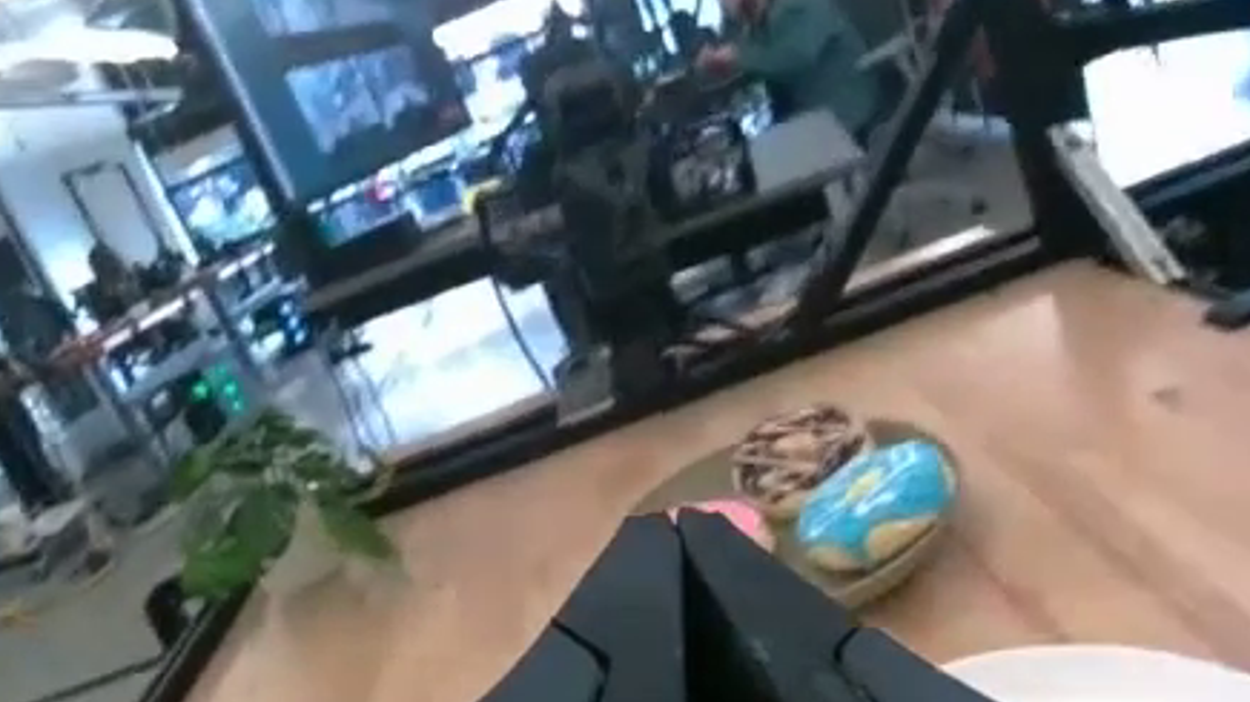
Question: For the tiny blue donut at (872, 508) to come late in a sideways sweep across the picture, which side should the sweep start on, left or right?
Answer: left

Question: Which way should the gripper drift, left or right, to steer clear of the white plate at (1096, 691)?
Answer: left

